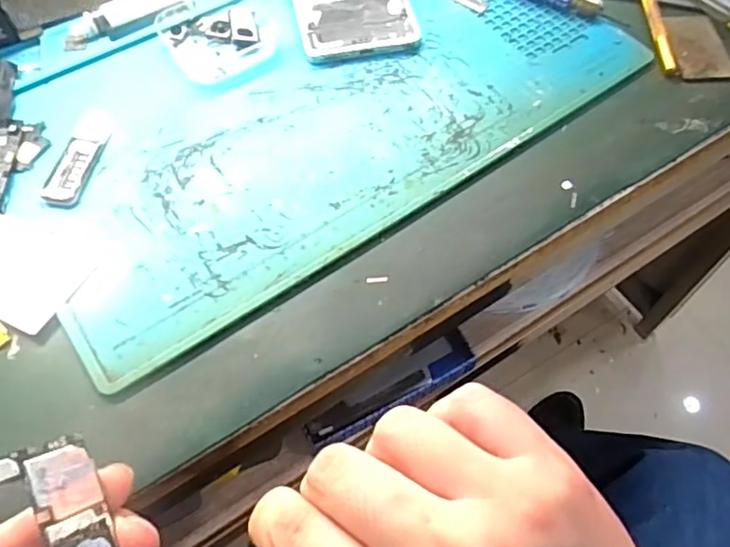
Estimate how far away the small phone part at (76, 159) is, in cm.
34.3
